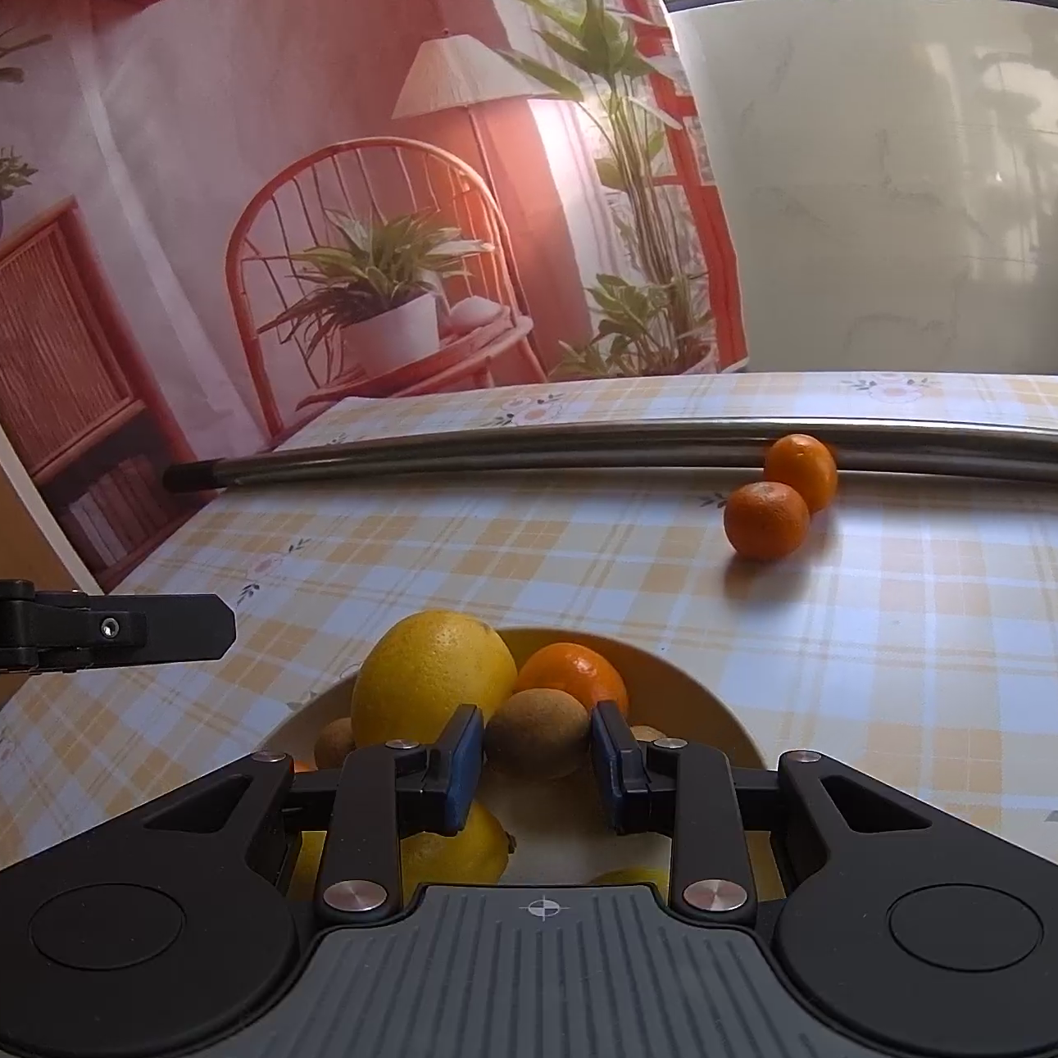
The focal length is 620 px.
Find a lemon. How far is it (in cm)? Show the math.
Position in the image: (439, 660)
Edges: (357, 680), (515, 673)
Size in pixels = sqrt((515 - 357)^2 + (680 - 673)^2) = 158 px
Real size: about 5.1 cm
Distance = focal length * real size / size in pixels = 620 * 5.1 / 158 = 20.0 cm
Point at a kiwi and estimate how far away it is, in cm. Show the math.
Position in the image: (534, 737)
Edges: (531, 779), (542, 688)
Size in pixels = sqrt((542 - 531)^2 + (779 - 688)^2) = 92 px
Real size: about 2.1 cm
Distance = focal length * real size / size in pixels = 620 * 2.1 / 92 = 14.2 cm
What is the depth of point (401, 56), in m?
0.600
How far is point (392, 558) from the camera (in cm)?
35.4
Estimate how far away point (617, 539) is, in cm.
30.5
